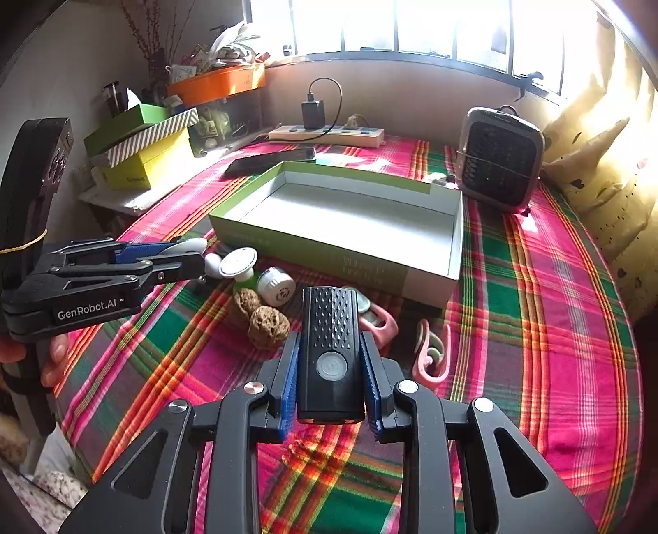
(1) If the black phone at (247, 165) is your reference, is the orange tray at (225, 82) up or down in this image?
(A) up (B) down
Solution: A
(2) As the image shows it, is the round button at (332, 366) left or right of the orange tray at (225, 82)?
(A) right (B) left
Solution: A
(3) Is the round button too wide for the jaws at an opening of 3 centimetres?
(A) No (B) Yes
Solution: A
